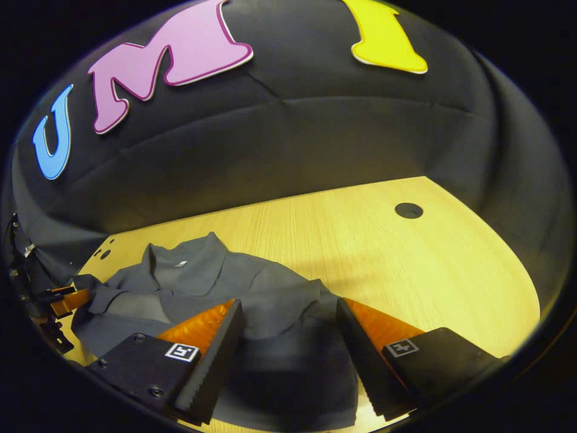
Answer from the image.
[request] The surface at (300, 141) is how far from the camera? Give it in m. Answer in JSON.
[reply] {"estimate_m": 0.321}
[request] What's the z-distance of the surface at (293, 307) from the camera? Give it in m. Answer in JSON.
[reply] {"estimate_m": 0.176}
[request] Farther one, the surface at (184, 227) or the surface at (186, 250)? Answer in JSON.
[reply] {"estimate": "surface at (184, 227)"}
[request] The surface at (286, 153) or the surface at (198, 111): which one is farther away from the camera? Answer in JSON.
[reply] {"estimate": "surface at (286, 153)"}
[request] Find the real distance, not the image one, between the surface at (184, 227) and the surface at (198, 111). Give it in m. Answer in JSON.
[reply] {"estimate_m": 0.304}
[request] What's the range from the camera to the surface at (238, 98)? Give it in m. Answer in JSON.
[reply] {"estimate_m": 0.247}
